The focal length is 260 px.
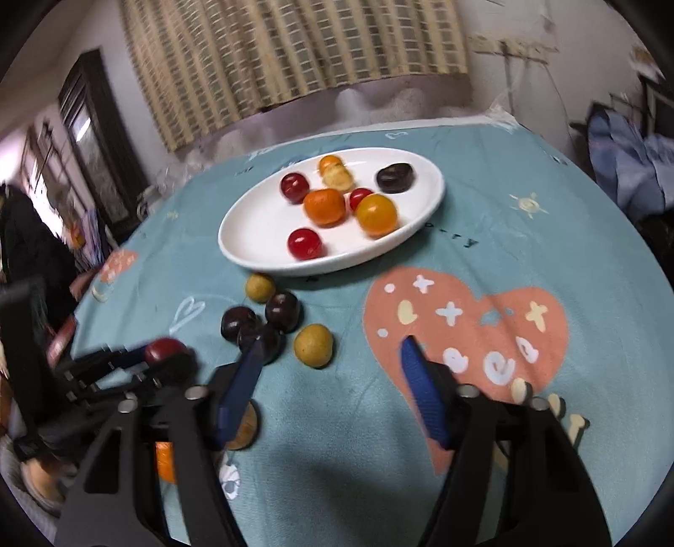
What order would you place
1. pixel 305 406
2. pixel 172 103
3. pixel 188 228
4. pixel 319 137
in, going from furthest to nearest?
pixel 172 103 → pixel 319 137 → pixel 188 228 → pixel 305 406

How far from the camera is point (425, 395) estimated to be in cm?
8.3

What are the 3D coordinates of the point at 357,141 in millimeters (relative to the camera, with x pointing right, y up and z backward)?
(47, 266, -467)

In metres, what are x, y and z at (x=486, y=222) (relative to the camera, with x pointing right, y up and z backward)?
(0.143, 0.049, -0.209)

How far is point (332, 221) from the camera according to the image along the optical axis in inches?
10.27

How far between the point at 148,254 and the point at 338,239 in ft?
1.163

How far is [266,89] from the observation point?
2.528 ft

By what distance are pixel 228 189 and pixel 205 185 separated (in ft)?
0.453

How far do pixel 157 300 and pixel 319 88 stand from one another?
0.886 meters

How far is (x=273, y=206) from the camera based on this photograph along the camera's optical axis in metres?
0.339

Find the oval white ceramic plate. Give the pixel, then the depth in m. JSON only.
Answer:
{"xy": [253, 236], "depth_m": 0.296}

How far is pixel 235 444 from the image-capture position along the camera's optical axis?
0.124 metres

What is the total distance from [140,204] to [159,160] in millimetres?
567

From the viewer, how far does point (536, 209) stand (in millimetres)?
195

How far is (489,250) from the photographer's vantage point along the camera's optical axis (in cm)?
18.6

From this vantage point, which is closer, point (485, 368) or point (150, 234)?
point (485, 368)

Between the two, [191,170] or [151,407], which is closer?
[151,407]

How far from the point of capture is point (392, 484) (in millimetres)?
96

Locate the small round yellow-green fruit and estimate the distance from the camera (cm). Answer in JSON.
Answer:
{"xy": [314, 346], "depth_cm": 15.4}
